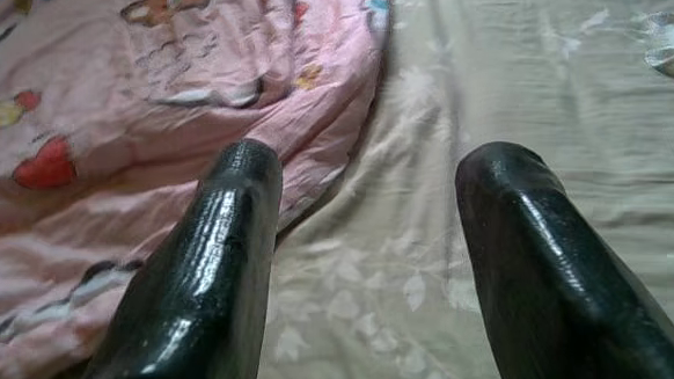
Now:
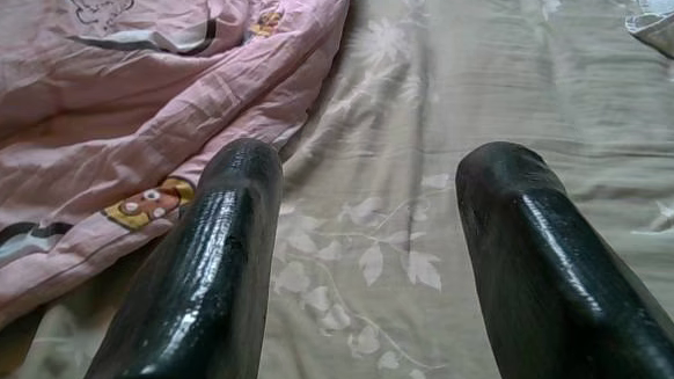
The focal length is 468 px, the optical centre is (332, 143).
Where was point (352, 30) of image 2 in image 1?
[385, 79]
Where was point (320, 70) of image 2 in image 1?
[358, 116]
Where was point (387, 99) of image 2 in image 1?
[421, 139]
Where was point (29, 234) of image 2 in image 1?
[113, 270]
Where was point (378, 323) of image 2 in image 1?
[423, 346]
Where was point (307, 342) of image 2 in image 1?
[358, 363]
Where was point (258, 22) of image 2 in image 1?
[301, 76]
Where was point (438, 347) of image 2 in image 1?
[480, 366]
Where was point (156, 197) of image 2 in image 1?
hidden
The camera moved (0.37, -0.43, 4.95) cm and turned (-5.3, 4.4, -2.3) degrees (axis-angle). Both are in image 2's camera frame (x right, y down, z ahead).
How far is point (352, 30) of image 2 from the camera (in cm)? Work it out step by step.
Same point in image 1: (385, 79)
Lens distortion: small
Corrected for the turn = (385, 79) rotated by (5.3, -4.4, 2.3) degrees = (353, 36)
Disparity in y = 36 − 30 = 6 px, too small to triangulate
Depth ≈ 59.8 cm
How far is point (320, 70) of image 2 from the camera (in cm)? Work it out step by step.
Same point in image 1: (358, 116)
Lens distortion: small
Corrected for the turn = (358, 116) rotated by (5.3, -4.4, 2.3) degrees = (324, 73)
Disparity in x = 324 − 320 = 4 px, too small to triangulate
Depth ≈ 52.7 cm
